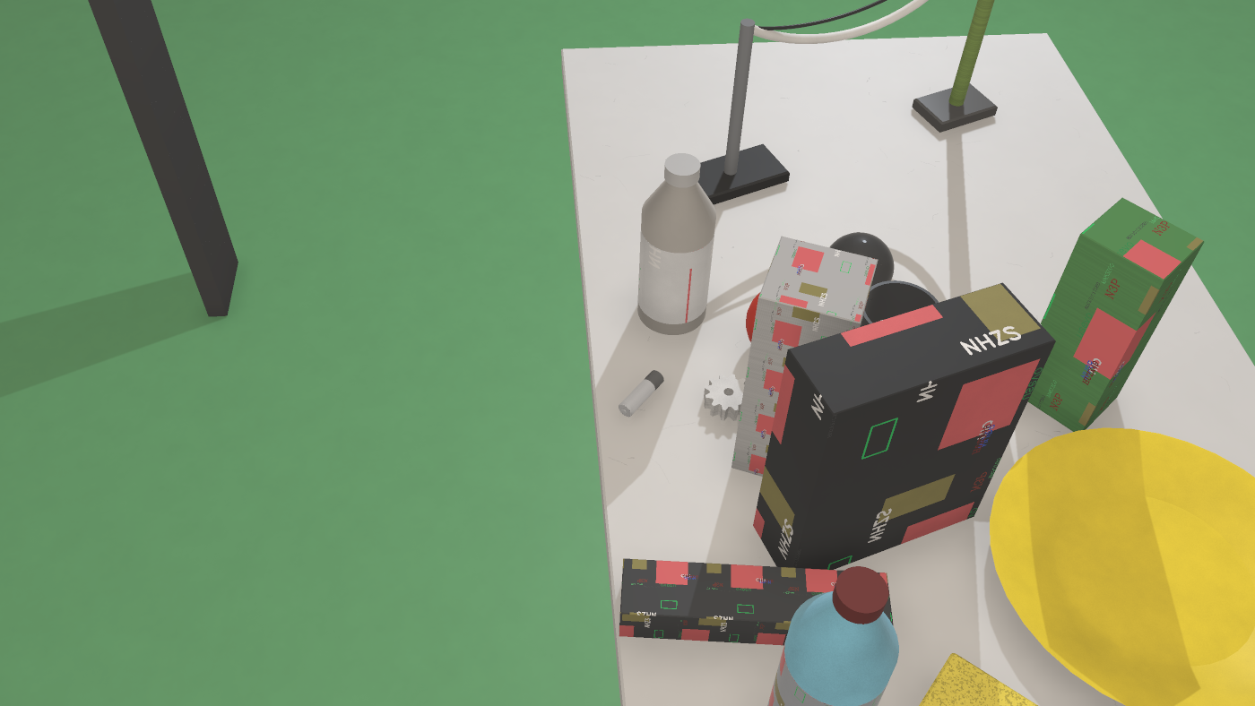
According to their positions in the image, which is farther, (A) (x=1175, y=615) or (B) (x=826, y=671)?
(A) (x=1175, y=615)

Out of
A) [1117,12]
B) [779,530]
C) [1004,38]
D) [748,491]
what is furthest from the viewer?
[1117,12]

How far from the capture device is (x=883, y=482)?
79.1 cm

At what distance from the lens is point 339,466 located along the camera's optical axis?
2.003 meters

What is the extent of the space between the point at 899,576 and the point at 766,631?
0.423 feet

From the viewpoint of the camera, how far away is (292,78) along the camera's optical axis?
2.800 metres

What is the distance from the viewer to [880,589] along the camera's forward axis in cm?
62.5

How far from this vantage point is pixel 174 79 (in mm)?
1984

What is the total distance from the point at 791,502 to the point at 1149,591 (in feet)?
0.994

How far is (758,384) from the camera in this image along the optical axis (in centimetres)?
84.2

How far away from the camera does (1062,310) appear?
903mm

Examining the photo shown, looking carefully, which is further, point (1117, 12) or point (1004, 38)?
point (1117, 12)

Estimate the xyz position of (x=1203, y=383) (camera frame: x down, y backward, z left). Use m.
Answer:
(0.028, -1.006, -0.528)

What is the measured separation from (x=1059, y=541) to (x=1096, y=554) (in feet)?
0.097

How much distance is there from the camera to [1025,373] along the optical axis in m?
0.757

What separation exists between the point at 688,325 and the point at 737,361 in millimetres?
57

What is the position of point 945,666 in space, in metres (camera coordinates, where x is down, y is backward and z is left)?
(0.220, -0.773, -0.224)

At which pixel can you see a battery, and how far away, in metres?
[641,393], 0.965 metres
